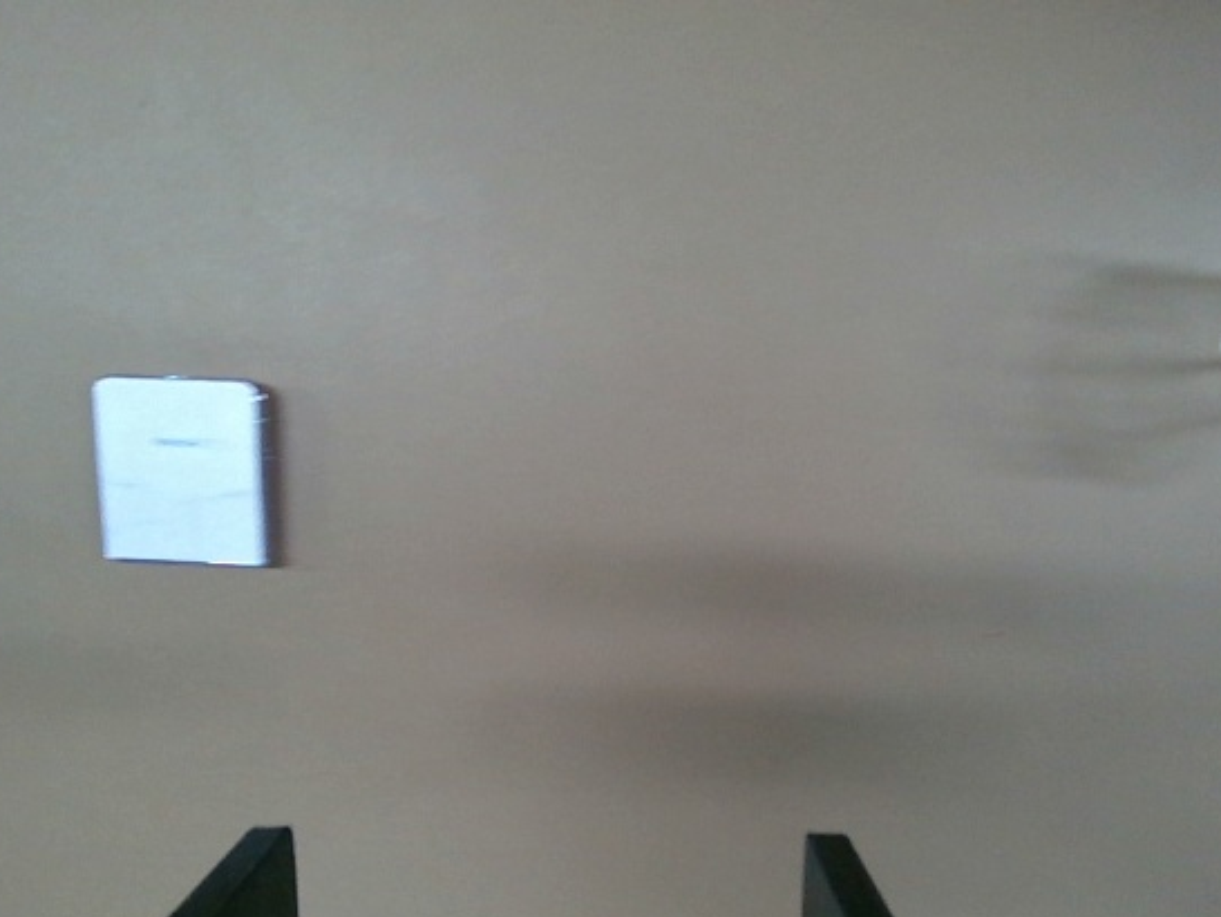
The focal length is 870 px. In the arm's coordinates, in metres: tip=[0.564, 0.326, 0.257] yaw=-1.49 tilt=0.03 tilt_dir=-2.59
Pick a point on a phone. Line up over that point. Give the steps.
Phone: at (180, 446)
Going straight down, the gripper lands at: (580, 584)
Offset right in the image: about -0.179 m
Offset up in the image: about 0.071 m
Image right, in the arm's axes = (cos(yaw), sin(yaw)) = (cos(-1.49), sin(-1.49)) = (0.081, -0.997)
Image up, in the arm's axes = (-sin(yaw), cos(yaw)) = (0.997, 0.081)
Move = offset right * image right + offset up * image up = -0.179 * (0.081, -0.997) + 0.071 * (0.997, 0.081) = (0.056, 0.184) m
New position = tip + move = (0.564, 0.326) + (0.056, 0.184) = (0.620, 0.510) m
Length of the move = sqrt(0.056^2 + 0.184^2) = 0.192 m
Already lined up (within 0.02 m)? 0.192 >= 0.02, so no
